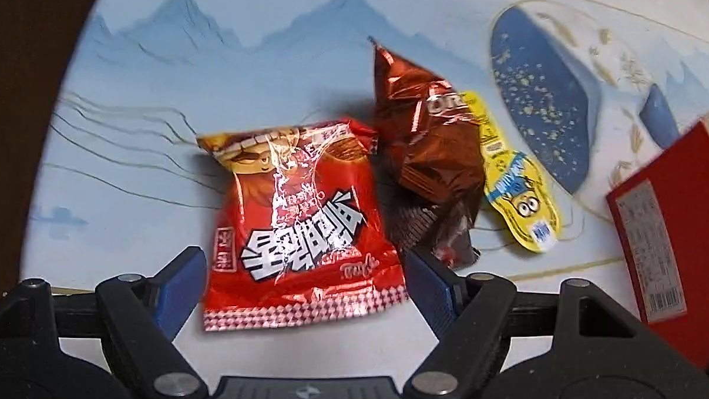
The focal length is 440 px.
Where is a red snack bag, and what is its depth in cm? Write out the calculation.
Pixel: (303, 252)
Edges: (284, 127), (307, 323)
Apparent size = √((307 − 284)² + (323 − 127)²) = 197 px
Physical size ≈ 9.9 cm
Distance from the camera = focal length × physical size / apparent size = 440 × 9.9 / 197 = 22.1 cm
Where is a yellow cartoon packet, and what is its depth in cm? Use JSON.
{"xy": [515, 185], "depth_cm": 25.9}
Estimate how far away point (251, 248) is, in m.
0.200
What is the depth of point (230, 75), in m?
0.280
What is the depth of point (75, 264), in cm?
20.7
